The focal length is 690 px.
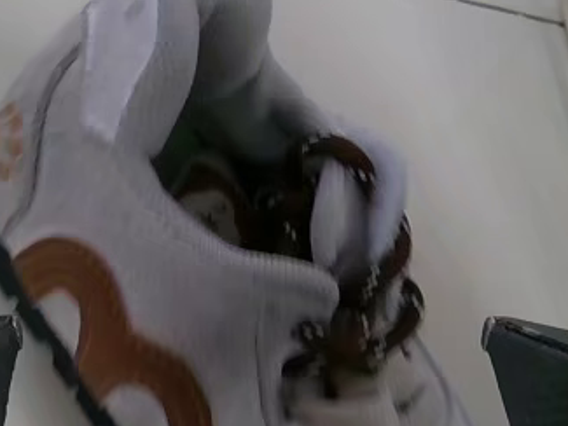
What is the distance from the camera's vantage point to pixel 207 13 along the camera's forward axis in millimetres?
134

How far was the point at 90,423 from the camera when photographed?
0.149 meters

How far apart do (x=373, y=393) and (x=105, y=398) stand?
5.4 centimetres

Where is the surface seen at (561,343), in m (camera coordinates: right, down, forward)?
(0.034, 0.016, 0.089)

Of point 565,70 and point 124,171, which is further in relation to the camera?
point 565,70

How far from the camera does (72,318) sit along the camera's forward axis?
0.133 metres

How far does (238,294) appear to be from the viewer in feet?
0.414

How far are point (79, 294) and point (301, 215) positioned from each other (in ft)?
0.161

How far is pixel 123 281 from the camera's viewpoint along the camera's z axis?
12.8 centimetres

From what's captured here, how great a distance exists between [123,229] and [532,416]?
0.247 feet

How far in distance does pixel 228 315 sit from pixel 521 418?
0.054 m

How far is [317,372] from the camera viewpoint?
0.138 meters

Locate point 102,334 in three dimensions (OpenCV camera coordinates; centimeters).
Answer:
(-3.6, 2.4, 13.1)

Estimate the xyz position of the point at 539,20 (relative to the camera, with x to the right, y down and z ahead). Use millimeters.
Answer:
(122, -92, 363)

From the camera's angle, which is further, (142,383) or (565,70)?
(565,70)

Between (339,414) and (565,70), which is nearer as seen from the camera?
(339,414)

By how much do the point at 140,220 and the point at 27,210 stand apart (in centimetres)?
2.7

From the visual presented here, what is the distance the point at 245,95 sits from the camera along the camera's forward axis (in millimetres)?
154

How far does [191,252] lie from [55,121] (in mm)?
38

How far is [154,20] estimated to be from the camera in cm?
12.5

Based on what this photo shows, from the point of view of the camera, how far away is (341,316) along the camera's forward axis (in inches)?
5.29
